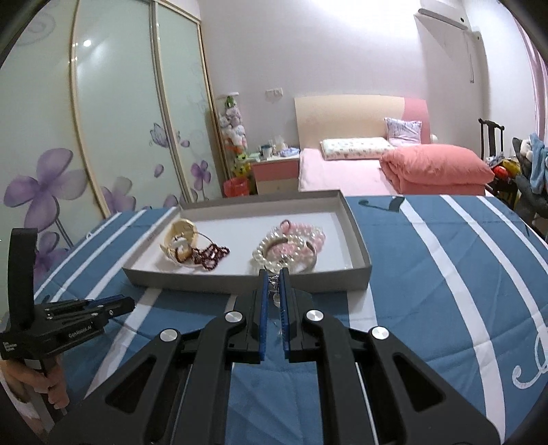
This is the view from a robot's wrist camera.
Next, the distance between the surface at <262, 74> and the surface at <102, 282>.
224.6 cm

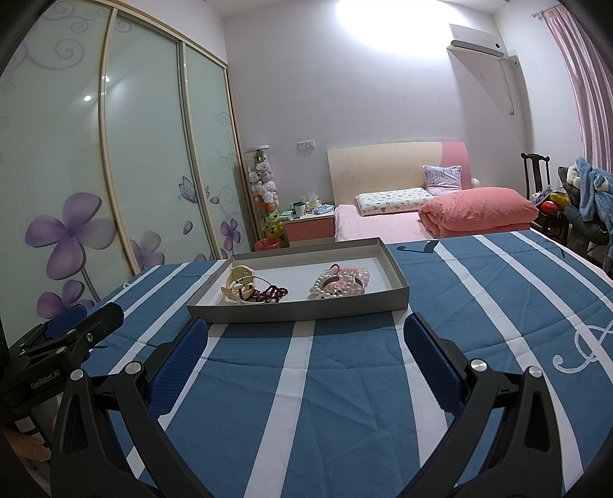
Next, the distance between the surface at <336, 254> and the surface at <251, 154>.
205.3 cm

